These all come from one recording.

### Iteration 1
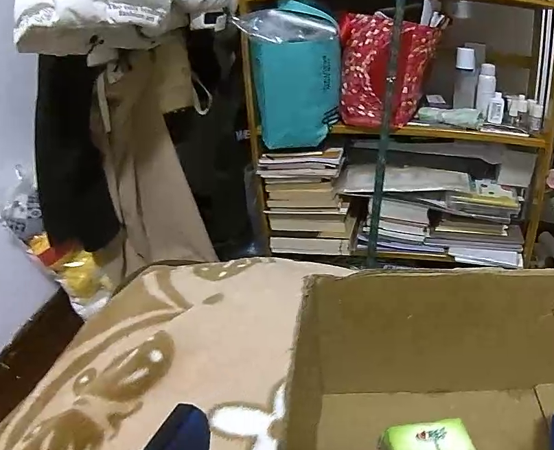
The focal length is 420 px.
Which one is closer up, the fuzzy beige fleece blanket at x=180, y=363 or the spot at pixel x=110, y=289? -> the fuzzy beige fleece blanket at x=180, y=363
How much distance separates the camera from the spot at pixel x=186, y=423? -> about 9.6 cm
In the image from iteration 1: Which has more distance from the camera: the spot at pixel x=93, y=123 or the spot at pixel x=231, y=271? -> the spot at pixel x=93, y=123
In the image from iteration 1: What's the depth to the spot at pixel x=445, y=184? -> about 94.3 cm

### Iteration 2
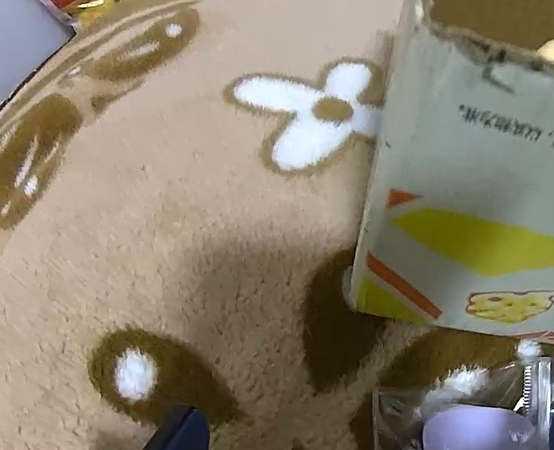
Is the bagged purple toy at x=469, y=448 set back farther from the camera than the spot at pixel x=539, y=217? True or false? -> true
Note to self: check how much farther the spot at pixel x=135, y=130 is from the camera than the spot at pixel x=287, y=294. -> about 6.5 cm
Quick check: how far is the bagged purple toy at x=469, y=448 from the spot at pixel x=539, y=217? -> about 8.2 cm
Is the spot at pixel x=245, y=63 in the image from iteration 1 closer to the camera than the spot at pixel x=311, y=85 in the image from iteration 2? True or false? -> false
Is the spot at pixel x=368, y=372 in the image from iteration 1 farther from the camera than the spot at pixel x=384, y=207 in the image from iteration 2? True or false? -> true
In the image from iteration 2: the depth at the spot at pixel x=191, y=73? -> about 24.4 cm
